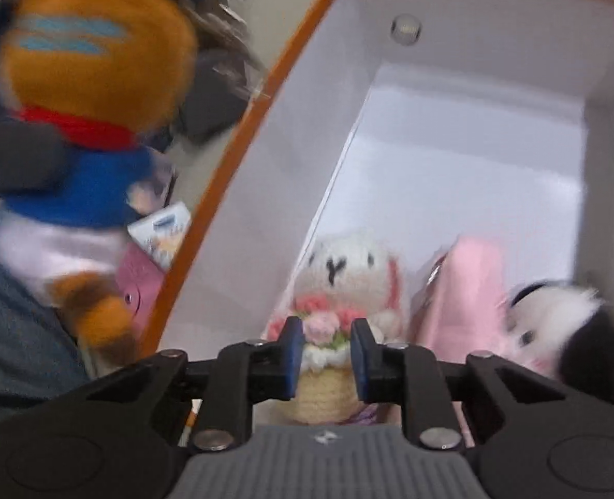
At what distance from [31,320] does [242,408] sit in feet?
1.09

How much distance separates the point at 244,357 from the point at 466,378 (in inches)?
2.17

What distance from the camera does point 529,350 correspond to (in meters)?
0.14

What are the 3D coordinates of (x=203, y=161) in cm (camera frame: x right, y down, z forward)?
(-10.0, -8.3, 35.7)

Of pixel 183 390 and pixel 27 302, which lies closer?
pixel 183 390

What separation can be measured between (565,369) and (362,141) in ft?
0.72

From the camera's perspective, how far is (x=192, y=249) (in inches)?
6.93

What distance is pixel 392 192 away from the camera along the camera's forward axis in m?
0.27

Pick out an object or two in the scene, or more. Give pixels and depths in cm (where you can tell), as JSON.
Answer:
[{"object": "pink pouch", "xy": [469, 290], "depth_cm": 15.5}, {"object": "rabbit", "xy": [353, 270]}]

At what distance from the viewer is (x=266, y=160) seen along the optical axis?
0.21 metres

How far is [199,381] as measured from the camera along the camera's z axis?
8.7 centimetres

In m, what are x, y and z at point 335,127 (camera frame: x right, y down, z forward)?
(0.020, -0.087, 0.270)

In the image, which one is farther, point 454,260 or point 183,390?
point 454,260

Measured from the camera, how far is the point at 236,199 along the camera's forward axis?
19.3 cm

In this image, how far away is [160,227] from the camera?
0.30 meters

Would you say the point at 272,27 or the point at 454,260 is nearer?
the point at 454,260

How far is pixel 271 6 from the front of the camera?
0.43 m

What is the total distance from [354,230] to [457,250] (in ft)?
0.36
